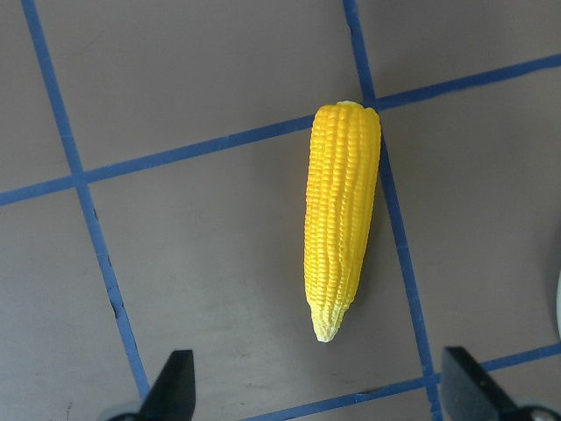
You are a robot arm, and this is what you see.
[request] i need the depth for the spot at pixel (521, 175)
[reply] It's roughly 12.9 inches from the lens.
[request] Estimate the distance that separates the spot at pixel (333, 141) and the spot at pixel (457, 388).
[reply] Just about 7.2 inches.
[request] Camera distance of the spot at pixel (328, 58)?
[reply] I'd say 12.4 inches.
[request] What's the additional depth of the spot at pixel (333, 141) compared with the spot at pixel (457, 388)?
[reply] The spot at pixel (333, 141) sits 5.8 inches further back.
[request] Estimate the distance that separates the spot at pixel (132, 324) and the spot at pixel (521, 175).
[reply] I'd say 13.5 inches.
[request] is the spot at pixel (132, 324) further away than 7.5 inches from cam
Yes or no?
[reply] Yes.
